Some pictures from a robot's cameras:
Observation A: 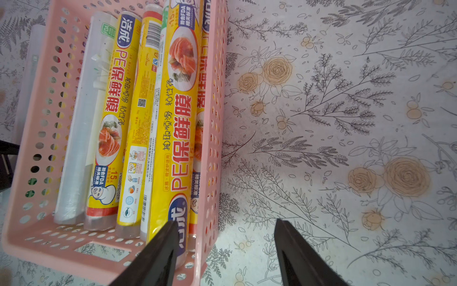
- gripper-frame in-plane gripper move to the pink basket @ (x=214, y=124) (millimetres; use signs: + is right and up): [-13, 26]
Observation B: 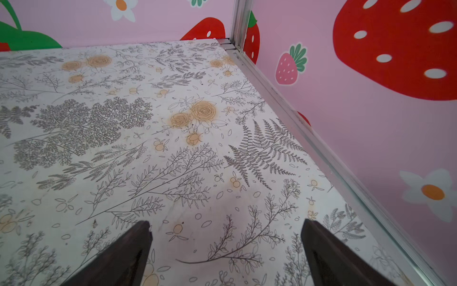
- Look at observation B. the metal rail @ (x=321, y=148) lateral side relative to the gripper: right
